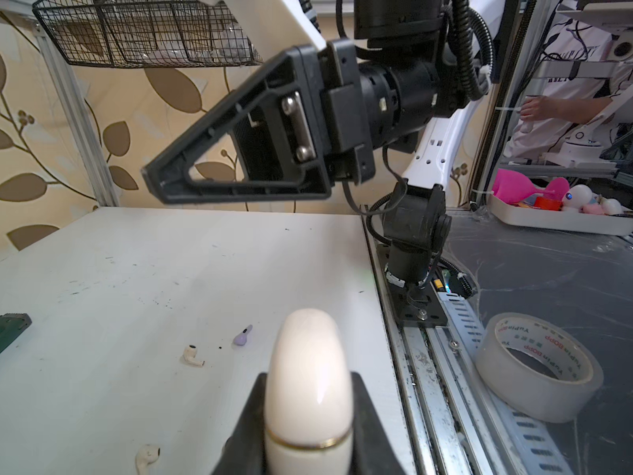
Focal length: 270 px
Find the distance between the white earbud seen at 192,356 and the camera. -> About 12.6in
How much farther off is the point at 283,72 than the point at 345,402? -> About 2.2in
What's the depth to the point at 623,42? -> About 21.9in
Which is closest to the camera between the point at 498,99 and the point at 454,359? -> The point at 454,359
